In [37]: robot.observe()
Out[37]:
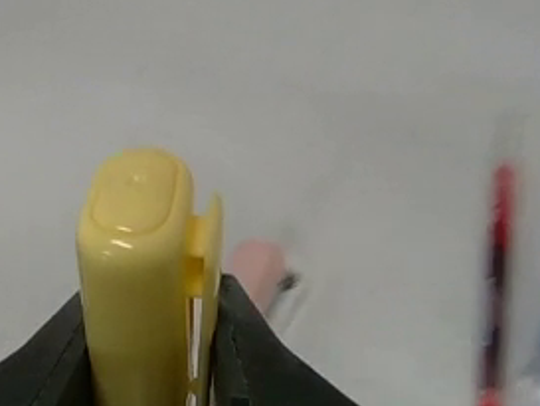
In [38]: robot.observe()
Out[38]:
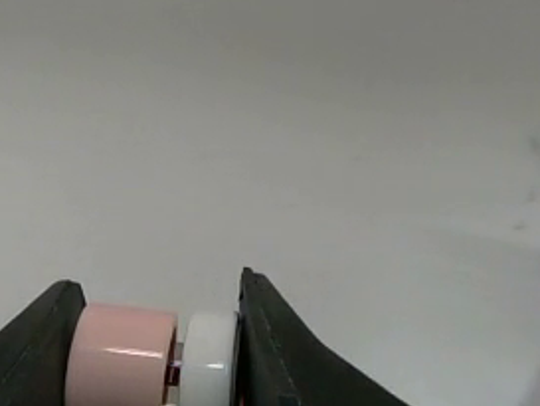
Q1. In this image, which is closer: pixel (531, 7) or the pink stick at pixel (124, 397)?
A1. The pink stick at pixel (124, 397), I think.

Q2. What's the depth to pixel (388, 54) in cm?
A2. Maybe 48.1 centimeters.

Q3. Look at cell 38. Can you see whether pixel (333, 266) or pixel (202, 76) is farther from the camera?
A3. Pixel (202, 76), I'd say.

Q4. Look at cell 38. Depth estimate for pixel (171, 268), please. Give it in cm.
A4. Looks like 41.3 centimeters.

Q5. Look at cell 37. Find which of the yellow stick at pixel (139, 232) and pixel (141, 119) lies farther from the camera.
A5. That would be pixel (141, 119).

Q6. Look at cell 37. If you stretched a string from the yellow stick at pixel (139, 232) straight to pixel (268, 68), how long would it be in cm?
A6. Straight line: 37.7 centimeters.

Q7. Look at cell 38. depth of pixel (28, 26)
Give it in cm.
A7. It's 52.1 centimeters away.

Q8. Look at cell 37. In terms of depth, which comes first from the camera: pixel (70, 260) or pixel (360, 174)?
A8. pixel (360, 174)

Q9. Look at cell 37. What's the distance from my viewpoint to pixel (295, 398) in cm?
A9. Roughly 8.9 centimeters from the viewpoint.

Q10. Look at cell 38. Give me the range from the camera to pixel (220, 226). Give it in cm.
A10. I'd say 42.4 centimeters.

